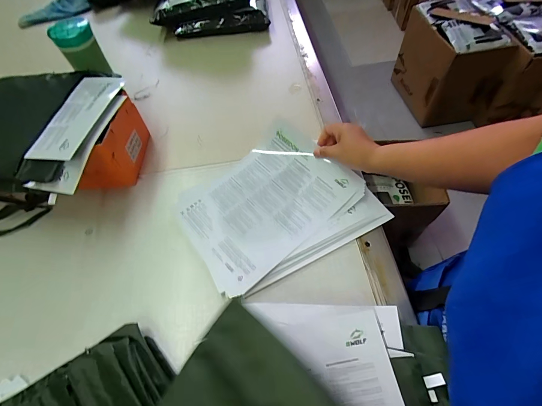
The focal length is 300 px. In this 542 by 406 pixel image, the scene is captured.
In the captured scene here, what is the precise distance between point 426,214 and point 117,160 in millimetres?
1084

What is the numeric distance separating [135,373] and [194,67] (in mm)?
846

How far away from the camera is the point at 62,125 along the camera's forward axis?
1.578ft

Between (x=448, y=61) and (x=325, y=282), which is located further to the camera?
(x=448, y=61)

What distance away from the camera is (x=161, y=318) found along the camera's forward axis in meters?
0.440

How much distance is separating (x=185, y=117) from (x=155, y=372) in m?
0.633

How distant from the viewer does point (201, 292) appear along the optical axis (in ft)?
1.485

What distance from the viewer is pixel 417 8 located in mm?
2095

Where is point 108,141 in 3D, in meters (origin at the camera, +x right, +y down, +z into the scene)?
(-0.272, -0.104, 0.495)

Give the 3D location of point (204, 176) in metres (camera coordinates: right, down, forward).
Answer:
(-0.126, -0.051, 0.567)

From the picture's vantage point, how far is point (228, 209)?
52.7 cm

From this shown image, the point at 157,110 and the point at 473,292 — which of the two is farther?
the point at 157,110

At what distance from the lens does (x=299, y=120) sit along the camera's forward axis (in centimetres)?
81.2

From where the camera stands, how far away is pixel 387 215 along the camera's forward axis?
51.0cm

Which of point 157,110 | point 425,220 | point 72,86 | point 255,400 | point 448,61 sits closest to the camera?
point 255,400

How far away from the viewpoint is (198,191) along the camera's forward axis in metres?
0.546

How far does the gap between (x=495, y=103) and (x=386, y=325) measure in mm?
2275

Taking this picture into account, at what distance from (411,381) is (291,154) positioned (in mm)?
389

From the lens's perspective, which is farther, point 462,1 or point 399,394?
point 462,1

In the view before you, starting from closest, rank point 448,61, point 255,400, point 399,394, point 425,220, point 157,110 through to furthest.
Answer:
point 255,400, point 399,394, point 157,110, point 425,220, point 448,61

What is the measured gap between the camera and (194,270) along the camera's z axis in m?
0.473

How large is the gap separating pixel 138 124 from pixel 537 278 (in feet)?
2.074

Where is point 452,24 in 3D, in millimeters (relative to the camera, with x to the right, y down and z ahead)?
(1067, -1055, 1747)
